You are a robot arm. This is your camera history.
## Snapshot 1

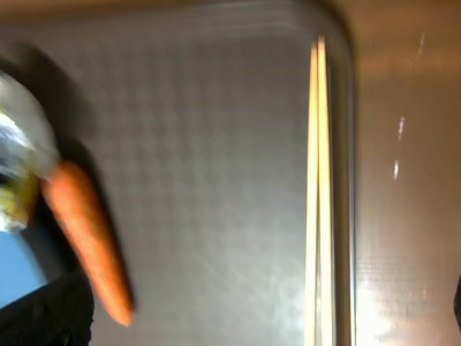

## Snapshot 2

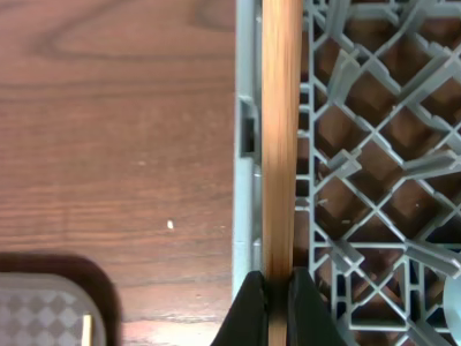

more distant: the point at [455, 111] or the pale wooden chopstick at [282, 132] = point at [455, 111]
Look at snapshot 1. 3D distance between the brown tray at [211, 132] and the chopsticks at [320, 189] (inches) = 3.4
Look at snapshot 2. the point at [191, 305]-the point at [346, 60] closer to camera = point at [346, 60]
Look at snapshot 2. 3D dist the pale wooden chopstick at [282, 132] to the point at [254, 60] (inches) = 4.9
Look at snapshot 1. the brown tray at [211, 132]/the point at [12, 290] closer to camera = brown tray at [211, 132]
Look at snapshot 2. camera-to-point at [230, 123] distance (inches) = 11.4
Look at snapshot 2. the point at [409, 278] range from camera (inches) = 9.7
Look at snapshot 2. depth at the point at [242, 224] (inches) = 7.2
